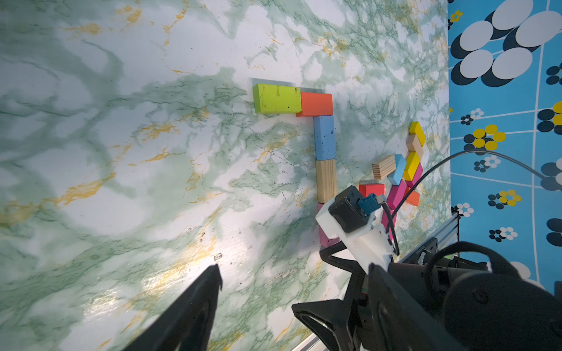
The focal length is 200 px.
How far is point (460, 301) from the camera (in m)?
0.116
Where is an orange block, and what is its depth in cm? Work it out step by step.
Location: (317, 103)
Opposite edges: (314, 93), (314, 116)
Apparent size = 116 - 93 = 23 px
Actual size ~ 3.0 cm
Depth = focal length * actual size / apparent size = 200 * 3.0 / 23 = 26.1 cm
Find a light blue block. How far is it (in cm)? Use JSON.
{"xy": [325, 134], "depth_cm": 28.5}
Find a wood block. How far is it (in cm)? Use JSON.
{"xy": [385, 166], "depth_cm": 38.3}
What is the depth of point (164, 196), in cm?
18.4
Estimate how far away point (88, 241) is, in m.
0.155
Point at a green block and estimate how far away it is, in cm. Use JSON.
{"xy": [276, 99], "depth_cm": 23.5}
